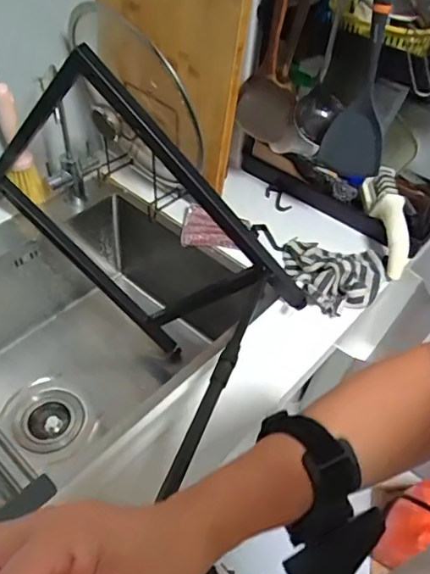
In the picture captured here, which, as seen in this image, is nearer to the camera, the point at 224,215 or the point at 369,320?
the point at 224,215

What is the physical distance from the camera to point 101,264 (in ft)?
3.479

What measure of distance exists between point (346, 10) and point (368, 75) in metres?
0.098

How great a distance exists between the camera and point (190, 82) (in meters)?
0.789

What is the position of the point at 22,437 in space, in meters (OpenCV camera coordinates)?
(-0.308, 0.241, 0.826)

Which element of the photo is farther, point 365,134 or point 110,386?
point 110,386

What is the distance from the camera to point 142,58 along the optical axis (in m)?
0.746

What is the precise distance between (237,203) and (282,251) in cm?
13.0

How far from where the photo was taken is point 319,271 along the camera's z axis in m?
0.788

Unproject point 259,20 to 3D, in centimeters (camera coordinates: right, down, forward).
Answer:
(6.8, -40.5, 78.4)

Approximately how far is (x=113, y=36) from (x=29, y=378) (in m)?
0.685

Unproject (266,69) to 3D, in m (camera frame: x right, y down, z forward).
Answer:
(0.080, -0.342, 0.811)

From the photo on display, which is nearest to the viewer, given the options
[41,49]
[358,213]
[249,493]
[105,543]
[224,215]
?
[105,543]

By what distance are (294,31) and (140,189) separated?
0.372 metres

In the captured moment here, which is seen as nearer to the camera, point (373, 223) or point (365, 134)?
point (365, 134)

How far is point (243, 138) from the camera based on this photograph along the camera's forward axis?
0.893 m

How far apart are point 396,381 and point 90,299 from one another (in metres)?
0.779

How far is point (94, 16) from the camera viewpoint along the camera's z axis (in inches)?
29.15

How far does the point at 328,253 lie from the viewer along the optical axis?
847 millimetres

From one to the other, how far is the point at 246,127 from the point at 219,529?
29.65 inches

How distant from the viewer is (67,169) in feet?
2.830

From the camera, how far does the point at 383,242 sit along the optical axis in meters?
0.892

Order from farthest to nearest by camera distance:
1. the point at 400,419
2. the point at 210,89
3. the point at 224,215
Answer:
the point at 210,89
the point at 224,215
the point at 400,419
